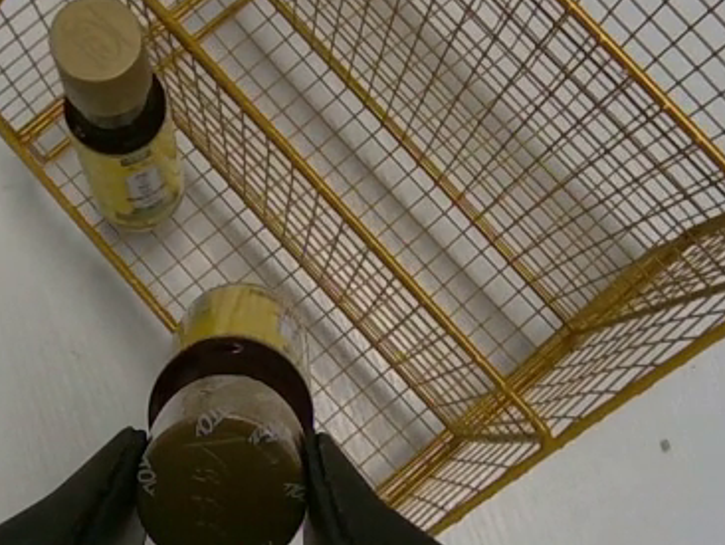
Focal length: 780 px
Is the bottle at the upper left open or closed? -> Closed, with its cap on
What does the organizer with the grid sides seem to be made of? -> It seems to be made of gold-coloured metal wire.
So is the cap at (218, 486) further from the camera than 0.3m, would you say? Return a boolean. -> False
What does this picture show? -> A gripper is at a capped bottle with a yellow label, near a gold-coloured wire organizer that has a similar bottle in it, on a pale surface.
